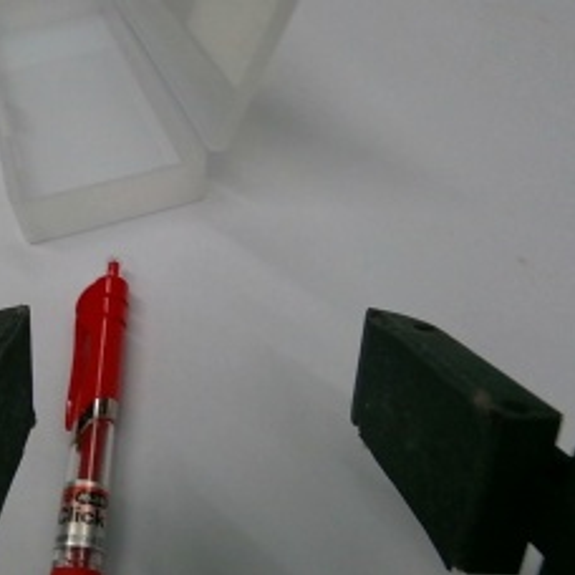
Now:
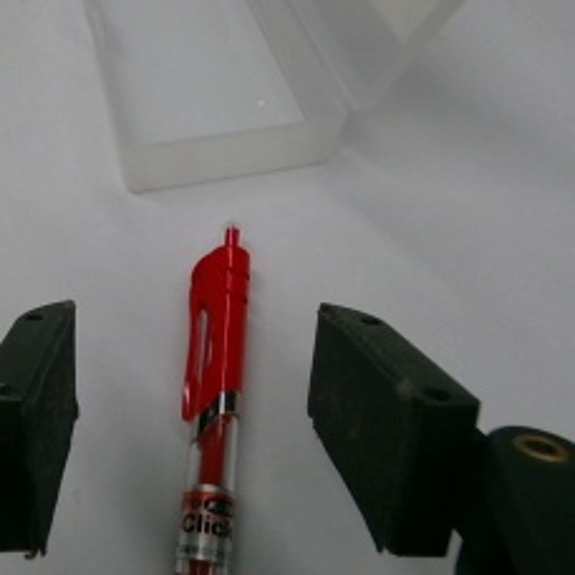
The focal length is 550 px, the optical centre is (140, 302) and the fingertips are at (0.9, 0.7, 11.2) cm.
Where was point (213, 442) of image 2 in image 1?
[88, 443]
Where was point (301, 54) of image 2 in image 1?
[173, 109]
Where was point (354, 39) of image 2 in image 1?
[205, 89]
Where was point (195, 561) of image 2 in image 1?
[67, 547]
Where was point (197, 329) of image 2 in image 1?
[81, 350]
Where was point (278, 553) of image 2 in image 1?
[156, 540]
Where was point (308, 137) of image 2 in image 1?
[182, 177]
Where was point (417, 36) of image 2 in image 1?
[247, 78]
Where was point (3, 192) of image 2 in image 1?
out of view
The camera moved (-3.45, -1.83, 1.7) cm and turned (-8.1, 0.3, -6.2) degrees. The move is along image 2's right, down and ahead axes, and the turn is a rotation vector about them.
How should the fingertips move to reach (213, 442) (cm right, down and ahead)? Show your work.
Same point in image 1: (88, 443)
Lens distortion: small
With the camera's turn undone = (88, 443) rotated by (8.1, -0.3, 6.2) degrees = (76, 356)
Parallax in x = 76 - 213 = -137 px
Pixels from centre = 76 - 140 = -64 px
Depth = (focal length * move right - pixels from centre * move ahead) / parallax = (550 * (-3.45) - (-64) * 1.7) / (-137) = (-1897.5 - (-108.8)) / (-137) = -1788.7 / (-137) = 13.1 cm
Right of the camera = (x - centre x) * depth / focal length = (213 - 140) * 13.1 / 550 = 1.7 cm
Down from the camera = (y - centre y) * depth / focal length = (442 - 302) * 13.1 / 550 = 3.3 cm
From the fingertips = (right, down, depth) - fingertips = (1.7, 3.3, 13.1) - (0.9, 0.7, 11.2) = (0.8, 2.6, 1.9) cm
Between the fingers? no
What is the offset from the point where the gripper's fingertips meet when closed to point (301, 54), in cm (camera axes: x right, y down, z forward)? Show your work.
Same point in image 1: (173, 109)
Lens distortion: small
With the camera's turn undone = (173, 109) rotated by (8.1, -0.3, 6.2) degrees = (198, 22)
Parallax in x = 198 - 301 = -103 px
Pixels from centre = 198 - 140 = 58 px
Depth = (focal length * move right - pixels from centre * move ahead) / parallax = (550 * (-3.45) - 58 * 1.7) / (-103) = (-1897.5 - 98.6) / (-103) = -1996.1 / (-103) = 19.4 cm
Right of the camera = (x - centre x) * depth / focal length = (301 - 140) * 19.4 / 550 = 5.7 cm
Down from the camera = (y - centre y) * depth / focal length = (54 - 302) * 19.4 / 550 = -8.7 cm
From the fingertips = (right, down, depth) - fingertips = (5.7, -8.7, 19.4) - (0.9, 0.7, 11.2) = (4.8, -9.4, 8.2) cm
Between the fingers? no
